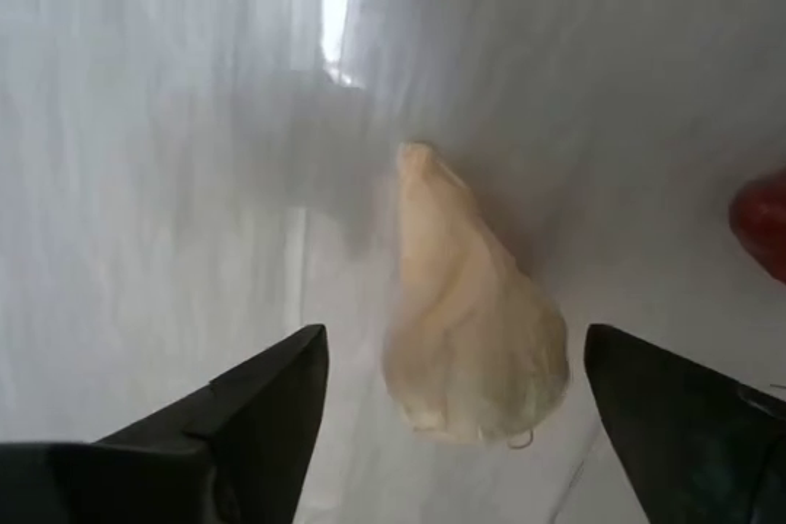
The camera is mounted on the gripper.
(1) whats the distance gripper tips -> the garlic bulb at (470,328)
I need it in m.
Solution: 0.006 m
